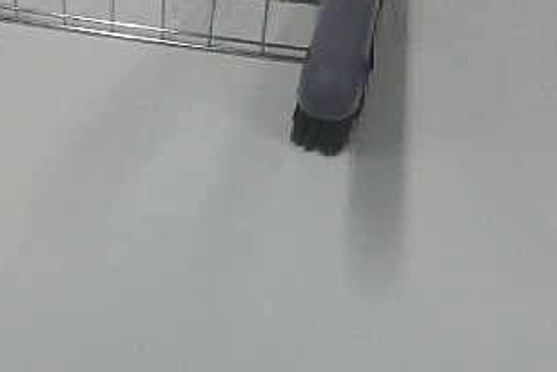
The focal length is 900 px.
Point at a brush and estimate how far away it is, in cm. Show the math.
Position in the image: (342, 15)
Edges: (319, 10), (374, 24)
Size in pixels = sqrt((374 - 319)^2 + (24 - 10)^2) = 57 px
Physical size: about 3.2 cm
Distance = focal length * physical size / size in pixels = 900 * 3.2 / 57 = 50.5 cm
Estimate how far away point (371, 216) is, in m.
0.520
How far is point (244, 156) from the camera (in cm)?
55.7
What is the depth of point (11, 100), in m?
0.589
